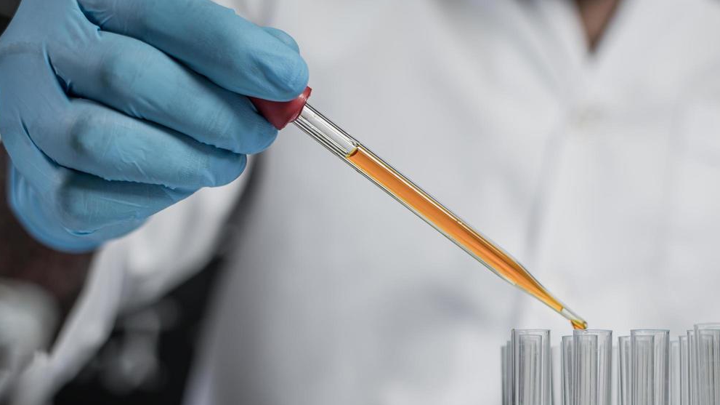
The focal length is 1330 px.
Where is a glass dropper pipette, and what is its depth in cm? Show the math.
Location: (408, 196)
Edges: (251, 99), (585, 324)
Size in pixels = √((585 − 251)² + (324 − 99)²) = 403 px
Real size ≈ 14.8 cm
Distance = focal length × real size / size in pixels = 1330 × 14.8 / 403 = 48.8 cm
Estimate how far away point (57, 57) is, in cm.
50.8
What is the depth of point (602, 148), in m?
0.72
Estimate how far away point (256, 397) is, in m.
0.72
